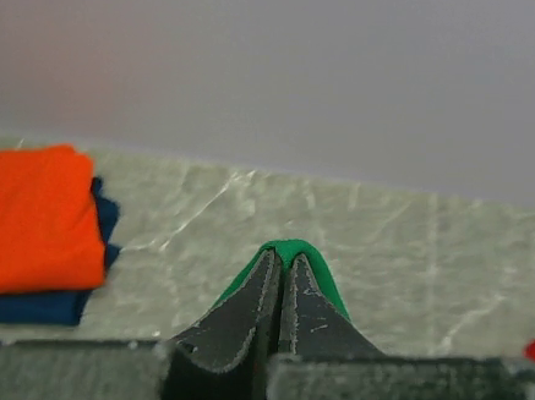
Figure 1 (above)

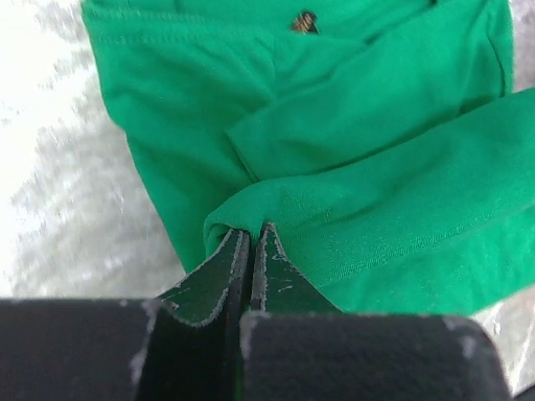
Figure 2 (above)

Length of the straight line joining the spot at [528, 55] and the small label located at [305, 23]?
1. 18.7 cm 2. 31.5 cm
1
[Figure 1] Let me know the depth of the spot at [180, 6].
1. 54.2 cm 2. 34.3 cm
1
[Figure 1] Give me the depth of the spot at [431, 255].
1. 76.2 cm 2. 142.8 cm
1
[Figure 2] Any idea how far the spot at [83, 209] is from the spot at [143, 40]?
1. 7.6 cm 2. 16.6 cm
1
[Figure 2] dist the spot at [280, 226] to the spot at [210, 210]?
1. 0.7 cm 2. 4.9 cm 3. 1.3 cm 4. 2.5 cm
2
